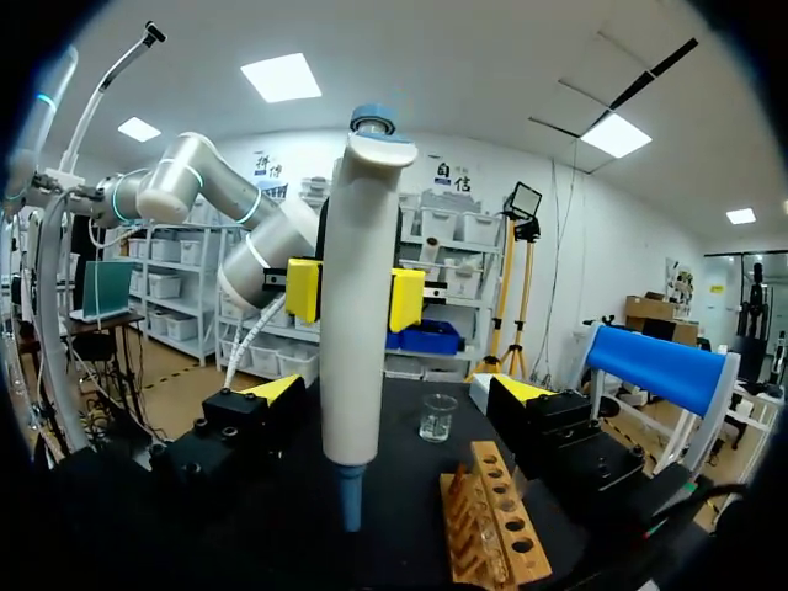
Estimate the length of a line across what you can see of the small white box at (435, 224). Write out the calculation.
Actual size ≈ 24.4 cm
Endpoints: (423, 223), (455, 227)
Size in pixels = sqrt((455 - 423)^2 + (227 - 223)^2) = 32 px
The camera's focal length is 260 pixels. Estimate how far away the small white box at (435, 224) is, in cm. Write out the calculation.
Distance = focal length * actual size / size in pixels = 260 * 24.4 / 32 = 198.2 cm
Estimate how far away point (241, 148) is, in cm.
239.7
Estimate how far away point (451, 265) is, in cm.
185.7
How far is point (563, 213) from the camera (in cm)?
236.0
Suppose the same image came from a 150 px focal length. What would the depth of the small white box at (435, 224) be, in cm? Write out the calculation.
Distance = focal length * actual size / size in pixels = 150 * 24.4 / 32 = 114.4 cm
